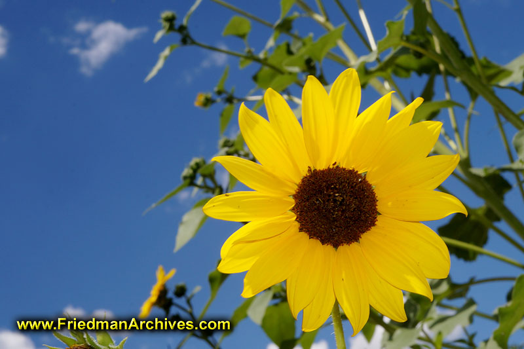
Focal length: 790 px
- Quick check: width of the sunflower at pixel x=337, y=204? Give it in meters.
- Around 0.101 m across.
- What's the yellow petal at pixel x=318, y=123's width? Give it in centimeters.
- It's about 1.2 cm across.
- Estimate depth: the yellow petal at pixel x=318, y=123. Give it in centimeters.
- Estimated at 31.2 cm.
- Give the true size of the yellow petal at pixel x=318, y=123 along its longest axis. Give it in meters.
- Around 0.036 m long.
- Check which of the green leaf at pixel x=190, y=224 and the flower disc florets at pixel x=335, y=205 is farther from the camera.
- The green leaf, I'd say.
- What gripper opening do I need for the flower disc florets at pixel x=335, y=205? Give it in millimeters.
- About 35 mm.
